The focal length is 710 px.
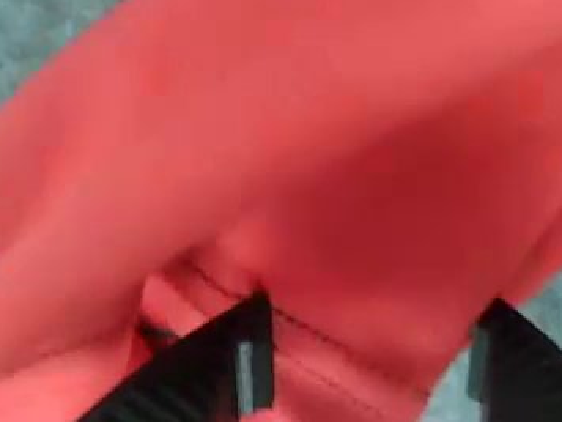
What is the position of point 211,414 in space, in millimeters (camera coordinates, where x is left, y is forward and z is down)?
(10, 101, 29)

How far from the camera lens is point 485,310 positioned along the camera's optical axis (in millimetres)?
122

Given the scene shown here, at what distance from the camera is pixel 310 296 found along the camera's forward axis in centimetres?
12.8

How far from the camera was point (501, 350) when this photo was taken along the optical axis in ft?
0.360

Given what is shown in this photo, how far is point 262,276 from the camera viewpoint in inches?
5.11

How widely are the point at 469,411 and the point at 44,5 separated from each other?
0.121 m

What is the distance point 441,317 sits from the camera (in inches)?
4.90

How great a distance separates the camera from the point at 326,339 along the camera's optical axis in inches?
5.13

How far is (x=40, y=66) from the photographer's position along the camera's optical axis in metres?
0.124

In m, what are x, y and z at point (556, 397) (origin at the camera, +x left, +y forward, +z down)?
(-0.038, 0.097, 0.026)

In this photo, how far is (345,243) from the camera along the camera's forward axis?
12.4 centimetres

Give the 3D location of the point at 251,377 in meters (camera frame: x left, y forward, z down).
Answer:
(0.005, 0.118, 0.027)

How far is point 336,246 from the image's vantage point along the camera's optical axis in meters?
0.124
